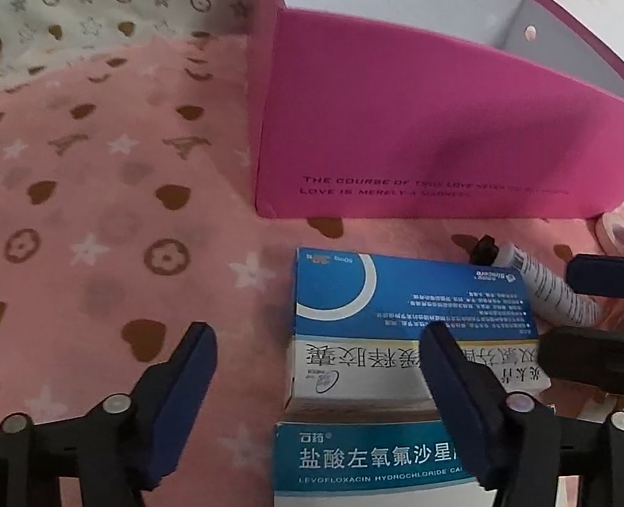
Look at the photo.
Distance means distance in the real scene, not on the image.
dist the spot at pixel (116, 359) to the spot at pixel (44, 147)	5.8 in
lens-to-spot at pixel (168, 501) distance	4.1 in
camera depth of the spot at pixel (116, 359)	5.2 in
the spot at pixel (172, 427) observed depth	3.1 in
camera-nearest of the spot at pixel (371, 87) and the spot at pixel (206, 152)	the spot at pixel (371, 87)
